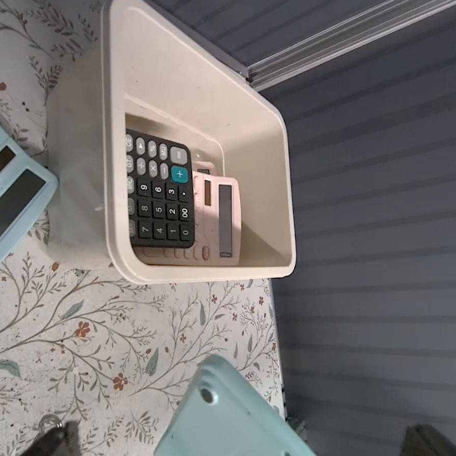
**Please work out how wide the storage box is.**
29.2 cm wide.

